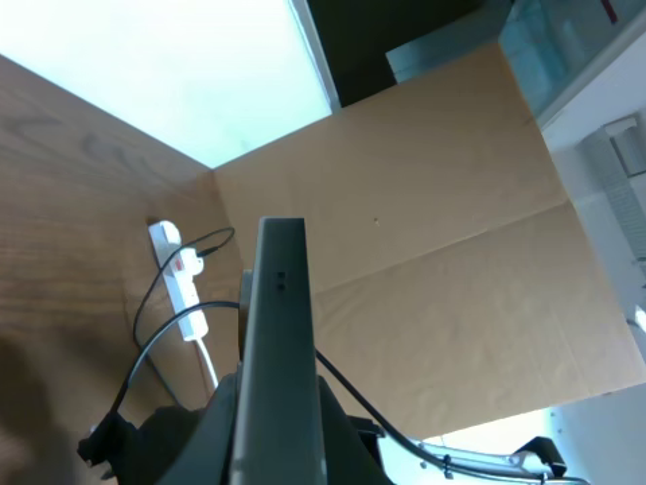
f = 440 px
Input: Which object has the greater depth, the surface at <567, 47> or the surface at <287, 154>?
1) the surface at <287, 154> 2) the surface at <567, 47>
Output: 2
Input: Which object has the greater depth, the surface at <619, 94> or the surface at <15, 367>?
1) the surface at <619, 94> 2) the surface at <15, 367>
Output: 1
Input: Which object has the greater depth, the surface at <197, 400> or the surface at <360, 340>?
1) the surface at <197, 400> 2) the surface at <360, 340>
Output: 2
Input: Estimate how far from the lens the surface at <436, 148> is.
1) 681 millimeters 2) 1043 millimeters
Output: 2
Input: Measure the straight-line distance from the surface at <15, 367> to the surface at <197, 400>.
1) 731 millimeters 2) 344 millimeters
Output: 2
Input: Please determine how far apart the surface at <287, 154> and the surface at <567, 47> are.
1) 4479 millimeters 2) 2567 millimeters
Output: 2
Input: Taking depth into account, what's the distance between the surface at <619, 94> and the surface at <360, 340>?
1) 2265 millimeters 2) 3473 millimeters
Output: 1
